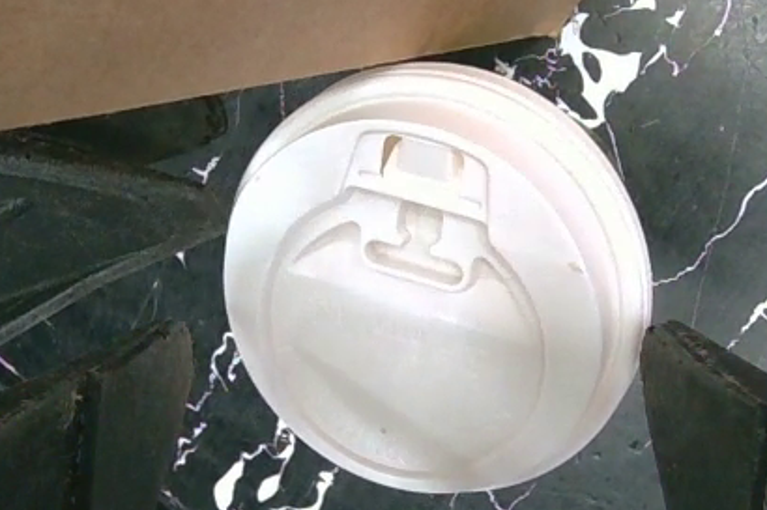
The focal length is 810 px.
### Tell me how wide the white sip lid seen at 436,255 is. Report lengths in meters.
About 0.084 m, judging by the image.

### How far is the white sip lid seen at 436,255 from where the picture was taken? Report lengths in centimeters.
15.0 cm.

